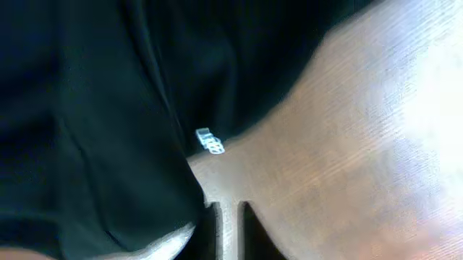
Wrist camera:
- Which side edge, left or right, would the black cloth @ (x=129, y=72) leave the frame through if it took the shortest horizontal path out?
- Left
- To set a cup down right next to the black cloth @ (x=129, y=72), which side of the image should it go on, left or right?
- Left
